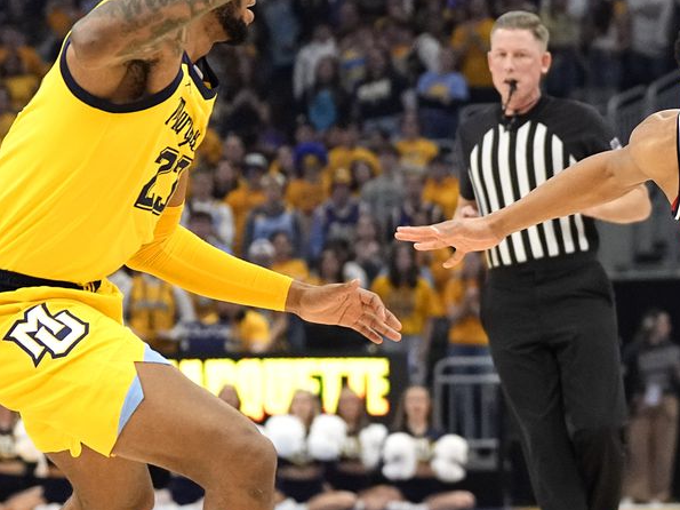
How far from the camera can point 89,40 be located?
14.2 feet

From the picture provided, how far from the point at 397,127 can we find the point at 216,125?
223 cm

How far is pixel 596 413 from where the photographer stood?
7228mm

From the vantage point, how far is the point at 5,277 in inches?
186

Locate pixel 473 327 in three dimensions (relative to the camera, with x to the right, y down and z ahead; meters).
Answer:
(1.09, 0.59, 15.59)

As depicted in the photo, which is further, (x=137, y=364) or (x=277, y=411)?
(x=277, y=411)

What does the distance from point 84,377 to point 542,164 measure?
319 centimetres

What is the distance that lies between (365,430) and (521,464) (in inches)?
76.2

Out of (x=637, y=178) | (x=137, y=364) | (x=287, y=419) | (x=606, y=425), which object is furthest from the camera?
(x=287, y=419)

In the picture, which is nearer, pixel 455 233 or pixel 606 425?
pixel 455 233

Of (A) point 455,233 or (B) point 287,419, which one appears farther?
(B) point 287,419

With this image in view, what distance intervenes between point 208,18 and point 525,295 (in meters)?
2.88

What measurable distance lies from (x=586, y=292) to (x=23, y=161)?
3.15m

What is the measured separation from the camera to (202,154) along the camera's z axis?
18.6m

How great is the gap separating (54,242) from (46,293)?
0.41 ft

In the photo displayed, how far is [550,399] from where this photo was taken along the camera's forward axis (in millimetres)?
7318

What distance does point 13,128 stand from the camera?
4805mm

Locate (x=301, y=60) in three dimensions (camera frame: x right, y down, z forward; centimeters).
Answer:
(-41, -208, 2060)

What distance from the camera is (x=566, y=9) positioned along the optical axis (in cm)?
2052

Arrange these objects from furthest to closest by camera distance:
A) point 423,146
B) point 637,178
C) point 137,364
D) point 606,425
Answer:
point 423,146 > point 606,425 > point 637,178 > point 137,364

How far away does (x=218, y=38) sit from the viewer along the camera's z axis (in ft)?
15.6

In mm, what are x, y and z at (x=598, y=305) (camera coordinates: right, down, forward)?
(992, 194, 7286)

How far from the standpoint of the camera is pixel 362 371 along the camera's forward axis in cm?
1492
